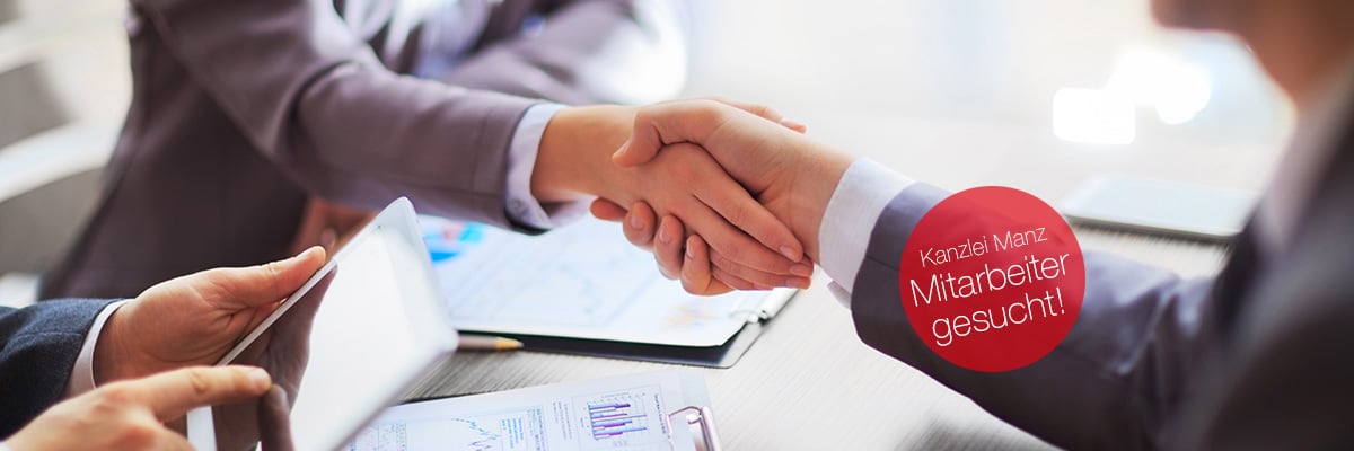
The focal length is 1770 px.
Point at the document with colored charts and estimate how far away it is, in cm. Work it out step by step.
Location: (577, 288)
Opposite edges: (433, 261), (777, 309)
Apparent span = √((777 - 433)² + (309 - 261)²) = 347 px
Actual span ≈ 24.0 cm
Depth = focal length × actual span / apparent span = 1770 × 24.0 / 347 = 122.4 cm
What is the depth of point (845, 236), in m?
1.059
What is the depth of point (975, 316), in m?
1.008
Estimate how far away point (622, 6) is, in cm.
152.7
